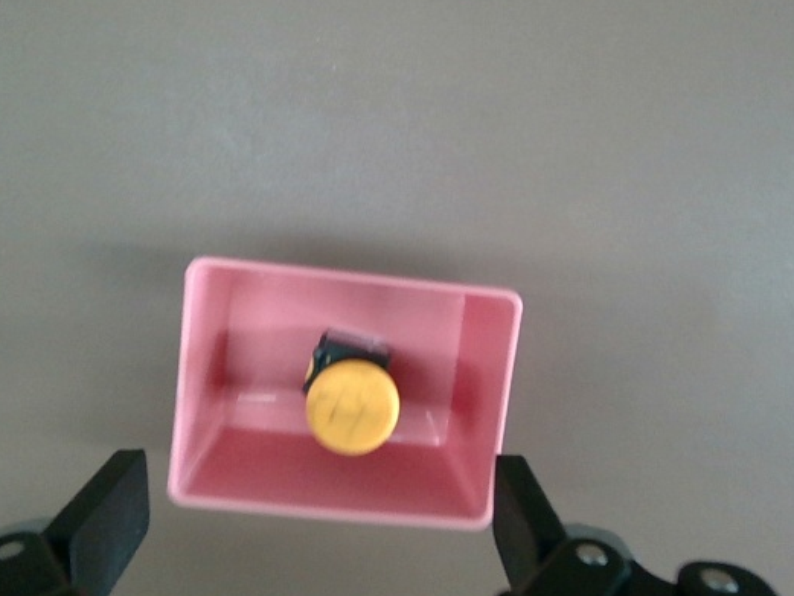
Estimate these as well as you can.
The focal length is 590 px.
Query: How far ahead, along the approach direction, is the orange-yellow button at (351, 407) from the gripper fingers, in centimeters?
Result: 7.9 centimeters
